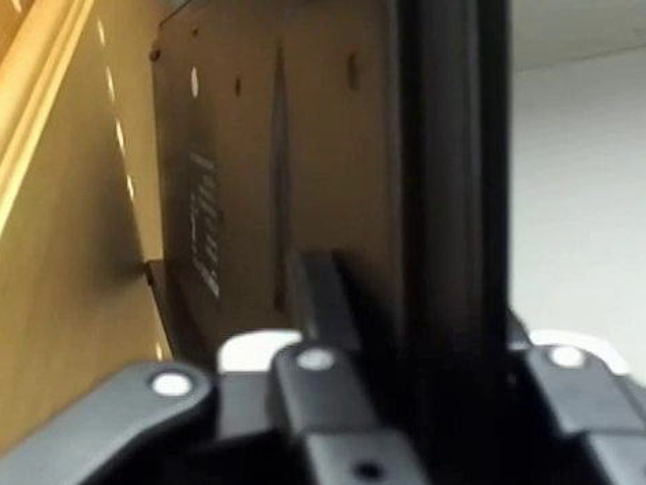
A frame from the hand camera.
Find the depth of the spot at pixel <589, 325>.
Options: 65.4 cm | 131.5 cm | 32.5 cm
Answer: 65.4 cm
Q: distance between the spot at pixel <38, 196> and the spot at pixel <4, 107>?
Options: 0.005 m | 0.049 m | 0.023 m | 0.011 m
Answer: 0.049 m
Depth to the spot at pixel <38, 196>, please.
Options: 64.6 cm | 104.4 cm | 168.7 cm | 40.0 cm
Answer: 40.0 cm
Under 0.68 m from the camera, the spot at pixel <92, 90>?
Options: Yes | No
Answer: Yes
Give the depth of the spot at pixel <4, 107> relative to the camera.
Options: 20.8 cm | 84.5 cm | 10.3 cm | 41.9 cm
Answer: 41.9 cm
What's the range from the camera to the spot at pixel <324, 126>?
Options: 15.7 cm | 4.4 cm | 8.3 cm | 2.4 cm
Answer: 15.7 cm
